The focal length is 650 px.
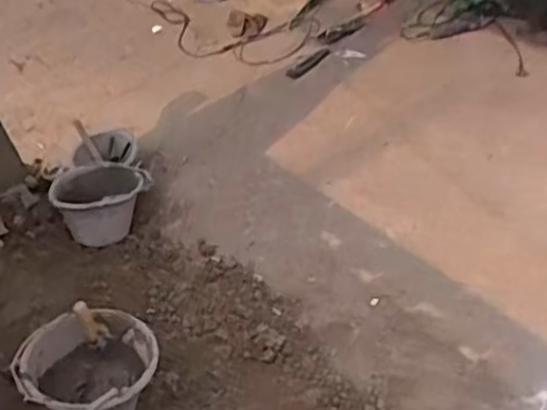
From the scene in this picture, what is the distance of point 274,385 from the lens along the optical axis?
65.70 inches

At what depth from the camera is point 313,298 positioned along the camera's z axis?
6.090 feet

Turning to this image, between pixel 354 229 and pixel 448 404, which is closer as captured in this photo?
pixel 448 404

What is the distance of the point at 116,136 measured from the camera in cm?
211.4

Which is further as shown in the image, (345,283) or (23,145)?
(23,145)

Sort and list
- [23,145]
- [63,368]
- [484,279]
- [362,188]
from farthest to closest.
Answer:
[23,145] > [362,188] > [484,279] > [63,368]

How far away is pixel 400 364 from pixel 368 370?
85mm

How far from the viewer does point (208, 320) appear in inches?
71.13

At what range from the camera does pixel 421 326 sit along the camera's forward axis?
1.758 m

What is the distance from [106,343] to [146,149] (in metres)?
0.806

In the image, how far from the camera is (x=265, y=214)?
1988 millimetres

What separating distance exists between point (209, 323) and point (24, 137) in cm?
103.0

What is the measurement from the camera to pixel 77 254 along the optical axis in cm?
194.9

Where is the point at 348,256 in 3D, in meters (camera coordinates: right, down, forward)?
(0.215, 0.149, 1.882)

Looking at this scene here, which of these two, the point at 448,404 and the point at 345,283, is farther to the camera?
the point at 345,283

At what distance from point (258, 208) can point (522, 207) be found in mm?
764

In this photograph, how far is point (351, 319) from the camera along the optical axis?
70.43 inches

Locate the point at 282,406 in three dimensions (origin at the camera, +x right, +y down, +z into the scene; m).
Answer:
(0.022, 0.498, 1.619)

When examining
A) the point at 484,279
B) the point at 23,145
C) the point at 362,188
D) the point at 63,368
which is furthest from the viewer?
the point at 23,145

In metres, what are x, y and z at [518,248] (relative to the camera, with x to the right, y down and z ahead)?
(0.663, 0.116, 1.762)

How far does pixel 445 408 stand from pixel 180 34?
1607 millimetres

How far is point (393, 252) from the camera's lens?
1.868m

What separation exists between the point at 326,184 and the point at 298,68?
50.7 centimetres
